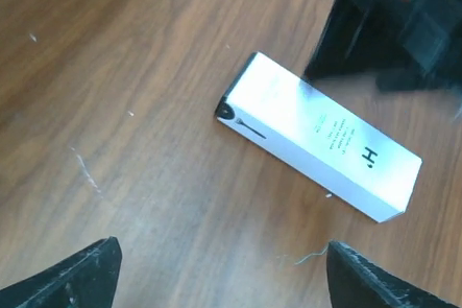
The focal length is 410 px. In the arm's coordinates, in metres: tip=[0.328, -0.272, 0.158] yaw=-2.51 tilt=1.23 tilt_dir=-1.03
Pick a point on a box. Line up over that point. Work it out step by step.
Box: pixel (269, 105)
Spot straight below the gripper: (174, 294)
Gap right in the picture ~ 0.060 m
Gap up in the picture ~ 0.142 m
Picture right, in the arm's axes = (cos(yaw), sin(yaw)) = (cos(-2.51), sin(-2.51)) = (-0.807, -0.590)
Picture up, in the arm's axes = (-sin(yaw), cos(yaw)) = (0.590, -0.807)
Move = gap right * picture right + gap up * picture up = 0.060 * (-0.807, -0.590) + 0.142 * (0.590, -0.807) = (0.035, -0.150) m
Target = tip + move = (0.328, -0.272) + (0.035, -0.150) = (0.363, -0.422) m
Length of the move = sqrt(0.035**2 + (-0.150)**2) = 0.154 m
Lined up before moving (within 0.02 m)? 0.154 >= 0.02, so no
